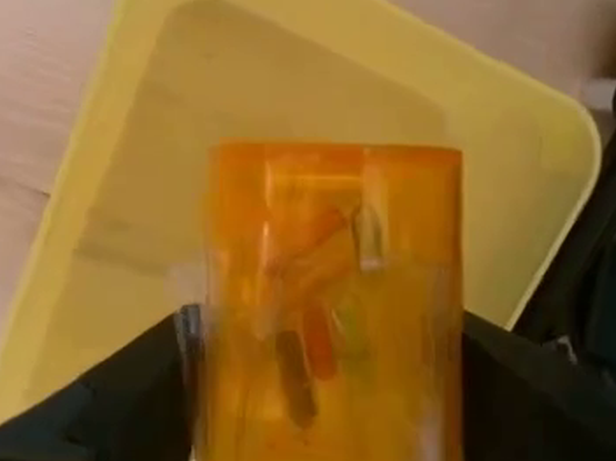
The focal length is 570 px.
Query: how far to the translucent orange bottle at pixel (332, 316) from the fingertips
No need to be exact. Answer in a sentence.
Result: The translucent orange bottle at pixel (332, 316) is located 0.02 m from the end effector's fingertips.
